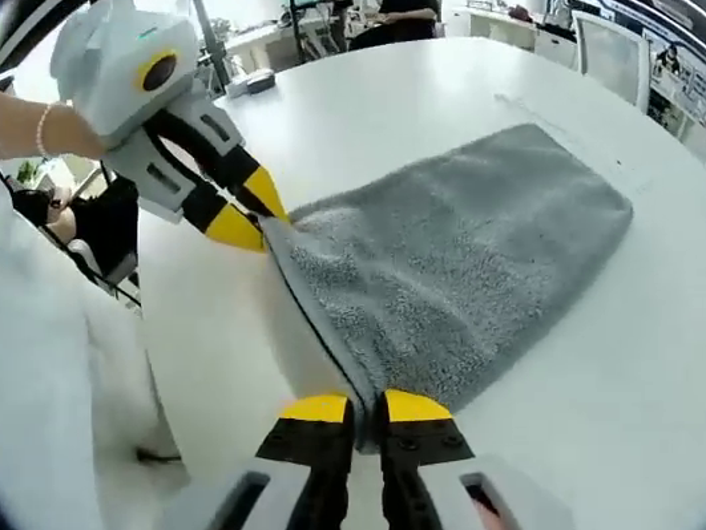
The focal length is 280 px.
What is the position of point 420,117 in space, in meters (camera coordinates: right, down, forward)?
(0.089, -0.195, 0.328)

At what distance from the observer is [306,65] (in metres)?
0.564

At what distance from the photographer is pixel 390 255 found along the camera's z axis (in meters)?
0.184

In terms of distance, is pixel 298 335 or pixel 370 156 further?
pixel 370 156

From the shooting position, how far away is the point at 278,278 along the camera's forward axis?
0.208 meters

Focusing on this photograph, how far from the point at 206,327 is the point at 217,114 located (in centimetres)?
15.5

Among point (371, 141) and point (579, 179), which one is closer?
point (579, 179)

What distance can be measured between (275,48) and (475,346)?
2975 mm

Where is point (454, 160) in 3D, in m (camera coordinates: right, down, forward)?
(0.092, -0.096, 0.233)

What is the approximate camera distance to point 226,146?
0.161 m

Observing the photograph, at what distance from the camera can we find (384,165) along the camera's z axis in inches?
10.67

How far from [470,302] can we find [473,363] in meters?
0.038

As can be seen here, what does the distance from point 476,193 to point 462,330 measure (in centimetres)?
12.1

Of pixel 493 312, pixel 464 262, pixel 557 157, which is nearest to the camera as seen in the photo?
pixel 493 312

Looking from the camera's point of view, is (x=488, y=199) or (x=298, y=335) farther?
(x=488, y=199)

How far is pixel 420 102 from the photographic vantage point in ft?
1.170

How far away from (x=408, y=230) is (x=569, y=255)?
131 mm

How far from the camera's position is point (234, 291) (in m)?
0.206

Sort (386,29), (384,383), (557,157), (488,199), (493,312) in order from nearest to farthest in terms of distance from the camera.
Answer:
(384,383) < (493,312) < (488,199) < (557,157) < (386,29)

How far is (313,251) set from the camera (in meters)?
0.177

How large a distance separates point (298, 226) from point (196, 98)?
0.398 feet

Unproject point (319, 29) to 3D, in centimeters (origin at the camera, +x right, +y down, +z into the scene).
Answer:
(-28.6, -195.9, 171.9)

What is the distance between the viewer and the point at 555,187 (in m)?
0.210
